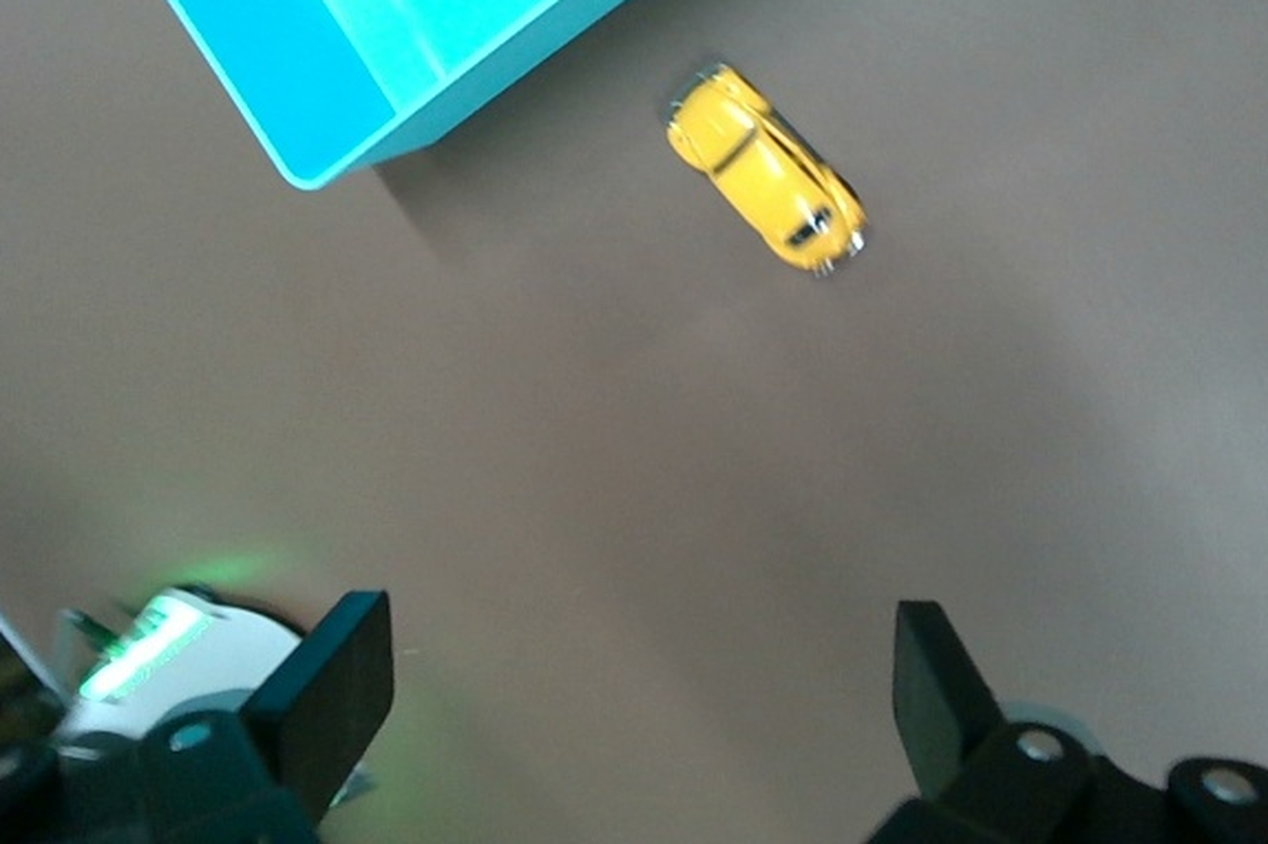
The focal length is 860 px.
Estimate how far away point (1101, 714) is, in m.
0.47
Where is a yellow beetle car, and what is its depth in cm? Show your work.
Pixel: (727, 131)
Endpoints: (685, 88), (849, 255)
Apparent size = √((849 − 685)² + (255 − 88)²) = 234 px
Physical size ≈ 11.6 cm
Distance from the camera = focal length × physical size / apparent size = 860 × 11.6 / 234 = 42.6 cm
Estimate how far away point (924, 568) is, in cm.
46.9
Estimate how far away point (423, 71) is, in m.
0.46
